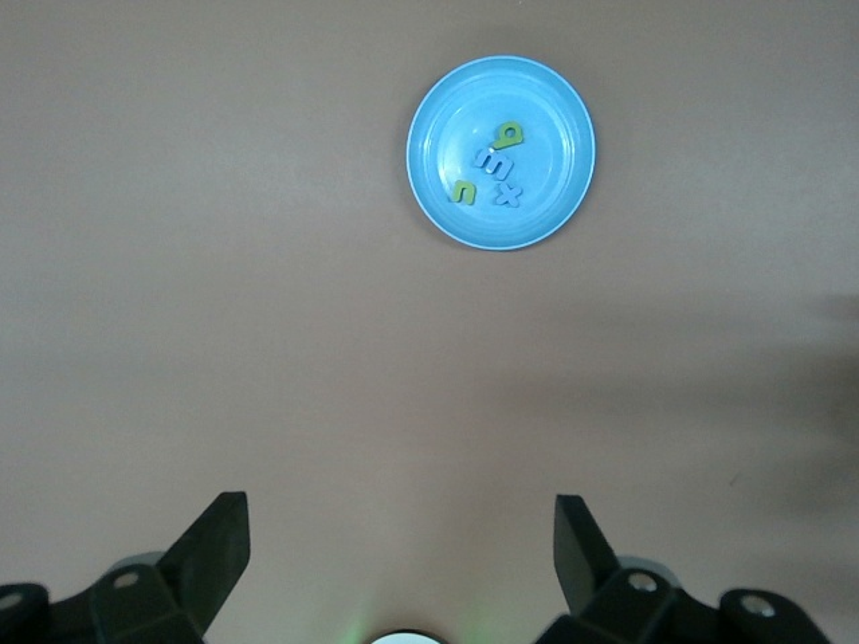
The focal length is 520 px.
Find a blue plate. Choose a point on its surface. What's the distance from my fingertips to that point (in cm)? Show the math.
Where the fingertips would meet: at (401, 524), depth ≈ 16.4 cm
Blue plate: at (502, 146), depth ≈ 56.4 cm
Ahead = object depth − fingertip depth = 56.4 − 16.4 = 40.0 cm
Right of the fingertips ≈ 8.5 cm
Down from the fingertips ≈ -25.9 cm
Straight-line distance = √(ahead² + right² + down²) = √(40.0² + 8.5² + (-25.9)²) = 48.4 cm
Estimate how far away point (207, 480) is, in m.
0.662
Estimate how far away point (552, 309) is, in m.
0.601
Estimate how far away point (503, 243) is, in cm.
57.2
